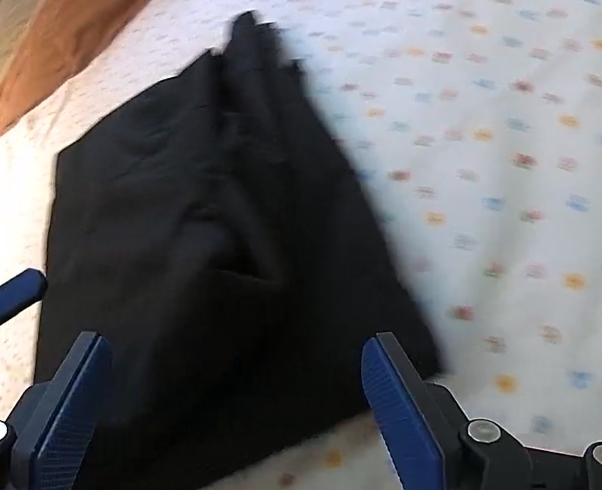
closer to camera (point column 552, row 46 vs point column 62, row 42)	point column 552, row 46
depth of point column 332, row 242 (m)	0.214
point column 342, row 372 depth from viewpoint (m)	0.184
farther target (point column 456, row 431, point column 148, row 433)	point column 148, row 433
point column 516, row 393 camera range (m)	0.155
real distance point column 456, row 431 to point column 332, row 242 (m)	0.142
